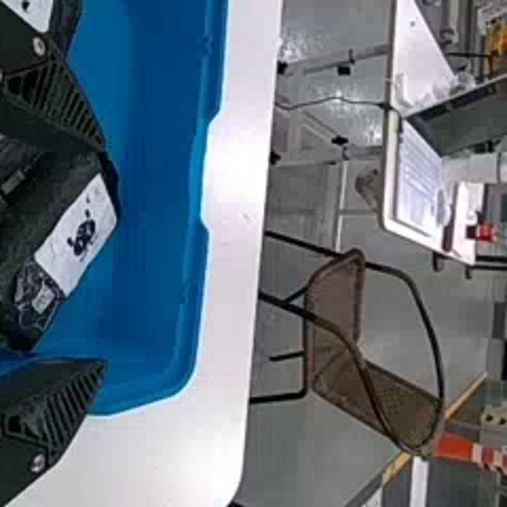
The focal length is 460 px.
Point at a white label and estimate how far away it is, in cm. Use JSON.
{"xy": [70, 248], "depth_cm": 27.2}
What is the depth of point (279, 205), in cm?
200.2
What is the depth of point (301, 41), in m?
2.12
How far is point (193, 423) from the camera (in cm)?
45.7
